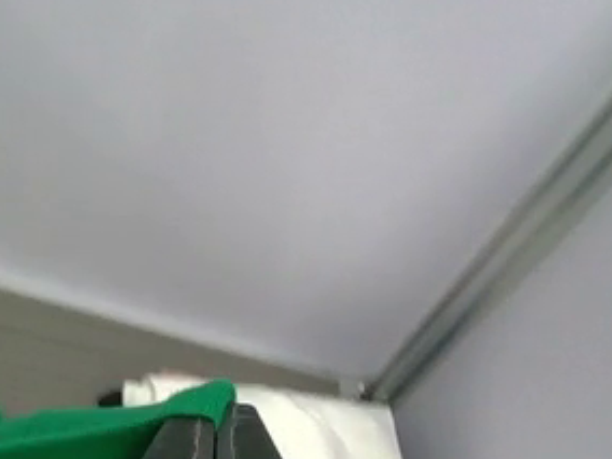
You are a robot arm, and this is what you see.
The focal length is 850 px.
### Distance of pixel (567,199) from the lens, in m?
0.652 m

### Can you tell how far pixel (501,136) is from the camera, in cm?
64.8 cm

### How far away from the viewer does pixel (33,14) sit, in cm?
57.9 cm

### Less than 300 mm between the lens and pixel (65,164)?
nope

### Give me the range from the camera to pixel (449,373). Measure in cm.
75.7 cm

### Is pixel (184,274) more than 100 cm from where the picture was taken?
nope

